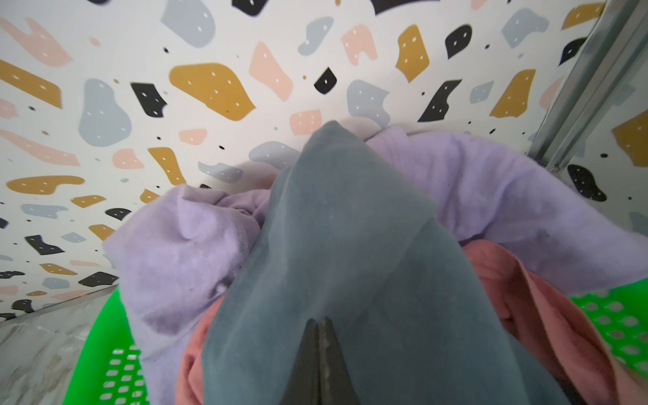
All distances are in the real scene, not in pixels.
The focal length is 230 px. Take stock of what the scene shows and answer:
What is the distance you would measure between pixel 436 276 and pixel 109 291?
47.1 centimetres

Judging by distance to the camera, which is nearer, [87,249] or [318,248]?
[318,248]

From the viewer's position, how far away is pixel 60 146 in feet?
0.659

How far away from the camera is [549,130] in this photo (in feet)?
0.856

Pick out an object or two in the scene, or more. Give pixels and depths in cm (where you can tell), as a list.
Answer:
- basket (115, 368): 18.5 cm
- grey t-shirt (350, 228)

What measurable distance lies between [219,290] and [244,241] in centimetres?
3.4

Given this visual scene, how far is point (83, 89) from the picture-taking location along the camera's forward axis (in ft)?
0.566

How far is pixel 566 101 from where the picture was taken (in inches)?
9.21

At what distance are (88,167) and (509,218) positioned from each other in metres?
0.370

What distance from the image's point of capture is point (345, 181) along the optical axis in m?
0.130

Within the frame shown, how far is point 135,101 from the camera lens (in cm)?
18.4

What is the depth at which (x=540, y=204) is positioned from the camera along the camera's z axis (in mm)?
147

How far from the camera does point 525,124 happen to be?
0.263m

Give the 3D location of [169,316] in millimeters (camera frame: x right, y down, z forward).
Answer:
(-95, 69, 144)

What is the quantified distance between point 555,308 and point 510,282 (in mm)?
27

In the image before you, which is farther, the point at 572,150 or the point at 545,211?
the point at 572,150

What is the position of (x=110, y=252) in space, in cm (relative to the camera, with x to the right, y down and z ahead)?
(-14.6, 3.4, 15.8)

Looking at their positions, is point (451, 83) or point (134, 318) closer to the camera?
point (134, 318)
